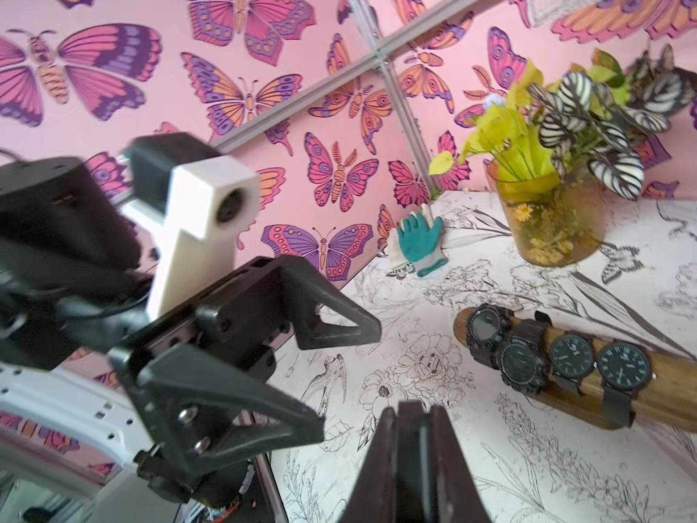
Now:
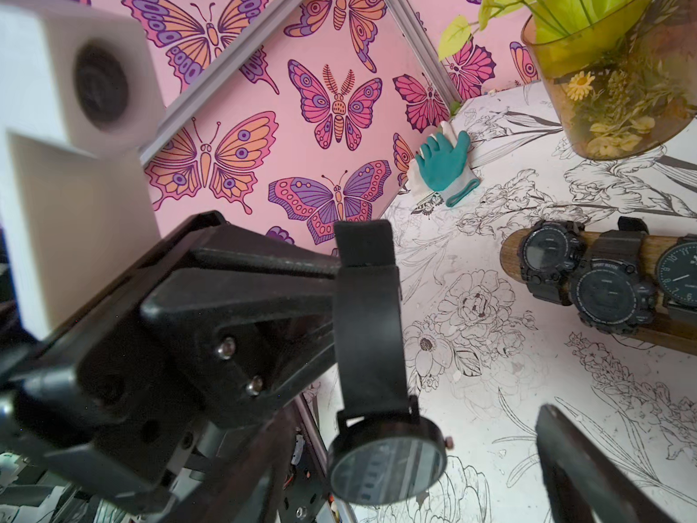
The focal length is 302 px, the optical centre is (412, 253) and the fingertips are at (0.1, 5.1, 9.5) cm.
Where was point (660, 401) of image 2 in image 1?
[551, 450]
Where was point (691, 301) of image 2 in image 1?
[567, 374]
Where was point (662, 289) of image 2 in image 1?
[552, 364]
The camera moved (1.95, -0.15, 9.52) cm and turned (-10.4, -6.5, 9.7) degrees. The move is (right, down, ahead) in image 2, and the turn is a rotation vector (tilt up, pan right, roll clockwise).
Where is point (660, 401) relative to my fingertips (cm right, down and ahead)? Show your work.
In image 1: (551, 450)
Lens distortion: small
With the camera's turn undone = (551, 450) rotated by (10.4, 6.5, -9.7) degrees = (607, 362)
Shift in x = 607 - 660 = -53 px
Pixels from centre = 607 - 412 = 195 px
Depth = (focal length · move right - pixels from centre · move ahead) / shift = (302 · 1.95 - 195 · 9.52) / (-53) = (588.9 - 1856.4) / (-53) = -1267.5 / (-53) = 23.9 cm
Right of the camera ≈ 19.7 cm
Down from the camera ≈ 11.0 cm
Offset = (right, down, depth) - fingertips = (19.7, 11.0, 23.9) - (0.1, 5.1, 9.5) = (19.6, 5.9, 14.4) cm
Between the fingers? no
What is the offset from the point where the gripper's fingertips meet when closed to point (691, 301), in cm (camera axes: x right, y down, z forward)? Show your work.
In image 1: (567, 374)
Lens distortion: small
With the camera's turn undone = (567, 374) rotated by (10.4, 6.5, -9.7) degrees = (619, 290)
Shift in x = 619 - 691 = -72 px
Pixels from centre = 619 - 412 = 207 px
Depth = (focal length · move right - pixels from centre · move ahead) / shift = (302 · 1.95 - 207 · 9.52) / (-72) = (588.9 - 1970.64) / (-72) = -1381.74 / (-72) = 19.2 cm
Right of the camera ≈ 17.8 cm
Down from the camera ≈ 2.9 cm
Offset = (right, down, depth) - fingertips = (17.8, 2.9, 19.2) - (0.1, 5.1, 9.5) = (17.7, -2.2, 9.7) cm
Between the fingers? no
